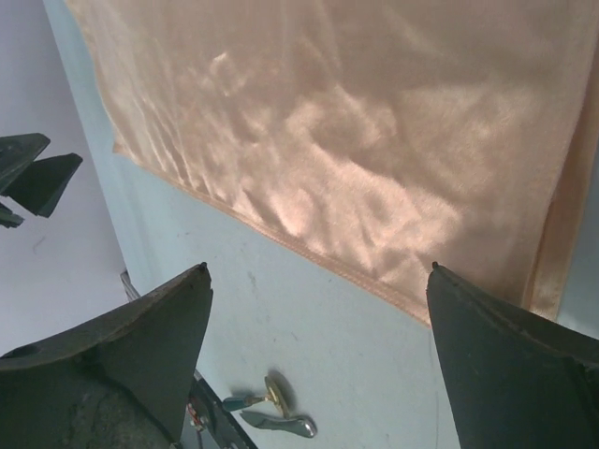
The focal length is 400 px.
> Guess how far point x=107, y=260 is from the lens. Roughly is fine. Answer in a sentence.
The distance from the camera to point x=107, y=260 is 84 centimeters.
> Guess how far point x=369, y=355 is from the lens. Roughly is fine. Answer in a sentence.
The distance from the camera to point x=369, y=355 is 22 centimeters.
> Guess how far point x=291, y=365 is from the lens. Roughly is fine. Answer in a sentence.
The distance from the camera to point x=291, y=365 is 31 centimeters.
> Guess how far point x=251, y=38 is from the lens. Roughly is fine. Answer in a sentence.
The distance from the camera to point x=251, y=38 is 21 centimeters.
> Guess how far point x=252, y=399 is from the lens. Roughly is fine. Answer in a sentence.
The distance from the camera to point x=252, y=399 is 41 centimeters.
